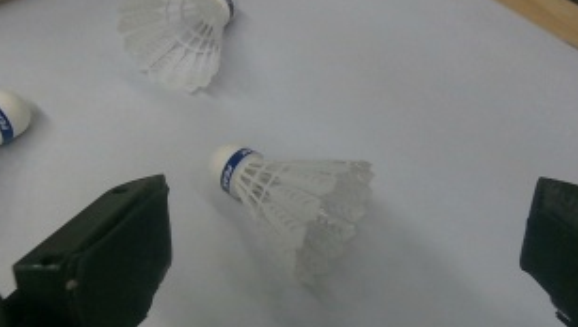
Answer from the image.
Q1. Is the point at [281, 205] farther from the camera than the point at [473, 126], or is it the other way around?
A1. point at [473, 126]

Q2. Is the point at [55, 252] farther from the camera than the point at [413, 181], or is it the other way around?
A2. point at [413, 181]

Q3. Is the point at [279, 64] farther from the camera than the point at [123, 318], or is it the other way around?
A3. point at [279, 64]

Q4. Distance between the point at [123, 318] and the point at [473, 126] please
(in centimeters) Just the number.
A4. 25

